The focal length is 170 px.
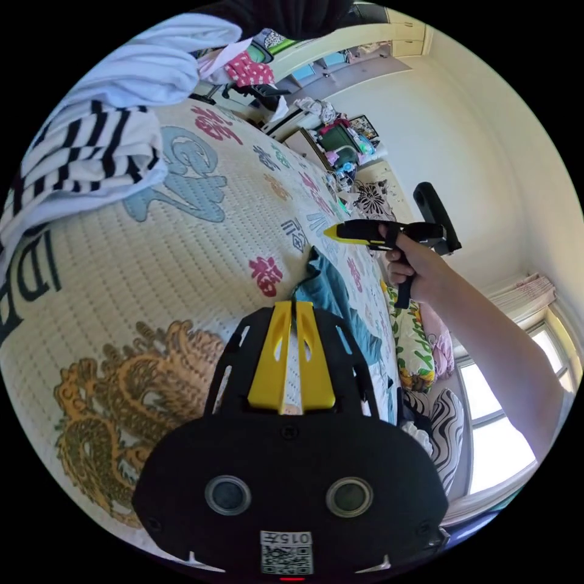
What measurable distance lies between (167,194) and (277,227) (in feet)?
0.469

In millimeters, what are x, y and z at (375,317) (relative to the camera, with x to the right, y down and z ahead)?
(297, 71, 579)

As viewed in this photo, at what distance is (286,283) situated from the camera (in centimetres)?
20.2

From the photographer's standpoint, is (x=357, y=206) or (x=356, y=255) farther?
(x=357, y=206)

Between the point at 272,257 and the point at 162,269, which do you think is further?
the point at 272,257

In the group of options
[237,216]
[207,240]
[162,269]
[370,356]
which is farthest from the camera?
[370,356]

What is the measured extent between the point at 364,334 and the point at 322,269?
0.223 metres

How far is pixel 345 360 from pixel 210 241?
0.136 metres

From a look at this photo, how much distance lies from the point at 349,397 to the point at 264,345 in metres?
0.048

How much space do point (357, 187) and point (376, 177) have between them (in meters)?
0.349

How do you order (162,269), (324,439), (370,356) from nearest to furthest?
(324,439) → (162,269) → (370,356)

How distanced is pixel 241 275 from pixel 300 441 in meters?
0.135

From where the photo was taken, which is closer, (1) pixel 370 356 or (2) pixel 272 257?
(2) pixel 272 257

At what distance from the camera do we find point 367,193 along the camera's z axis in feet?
4.150

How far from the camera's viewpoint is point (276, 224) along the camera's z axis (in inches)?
8.70

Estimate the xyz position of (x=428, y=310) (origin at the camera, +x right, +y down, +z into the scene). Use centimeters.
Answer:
(114.3, 10.8, 118.0)

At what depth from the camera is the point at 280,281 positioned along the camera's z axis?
7.65 inches

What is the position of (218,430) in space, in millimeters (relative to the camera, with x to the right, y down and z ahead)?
(-25, 45, 44)

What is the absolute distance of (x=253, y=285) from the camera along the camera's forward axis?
0.522 feet

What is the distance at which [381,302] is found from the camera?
0.889 metres

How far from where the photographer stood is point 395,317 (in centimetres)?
113.9

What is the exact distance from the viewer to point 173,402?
74 millimetres

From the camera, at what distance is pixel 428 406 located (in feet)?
2.581
